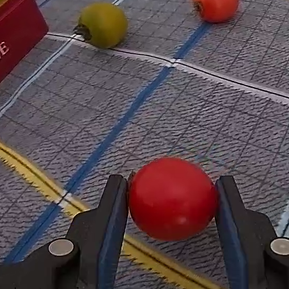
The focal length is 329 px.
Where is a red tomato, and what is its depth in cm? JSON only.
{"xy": [173, 198], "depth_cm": 10.6}
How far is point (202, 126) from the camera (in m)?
0.17
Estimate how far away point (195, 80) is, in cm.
19.9
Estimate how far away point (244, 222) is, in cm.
9.3
